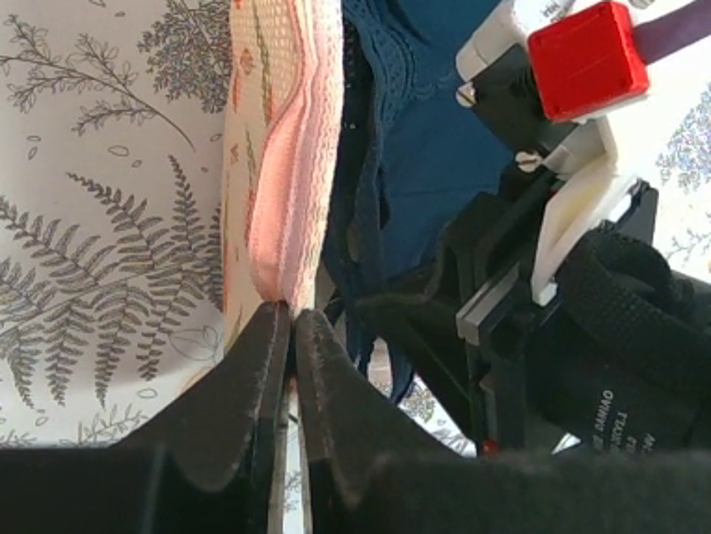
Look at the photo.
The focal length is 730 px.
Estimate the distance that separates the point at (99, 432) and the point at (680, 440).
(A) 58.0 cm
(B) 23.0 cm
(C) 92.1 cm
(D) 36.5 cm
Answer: B
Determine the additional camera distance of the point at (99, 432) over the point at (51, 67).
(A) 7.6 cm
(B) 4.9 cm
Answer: B
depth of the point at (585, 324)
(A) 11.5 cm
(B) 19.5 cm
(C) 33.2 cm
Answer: B
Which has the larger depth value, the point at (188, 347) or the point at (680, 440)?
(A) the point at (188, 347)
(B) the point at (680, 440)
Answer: A
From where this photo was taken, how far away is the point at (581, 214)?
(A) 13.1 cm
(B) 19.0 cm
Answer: B
